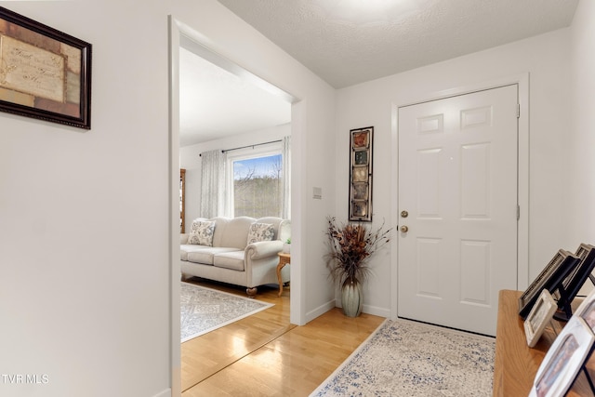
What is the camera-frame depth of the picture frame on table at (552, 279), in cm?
104.6
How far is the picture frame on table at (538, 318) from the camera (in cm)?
89.4
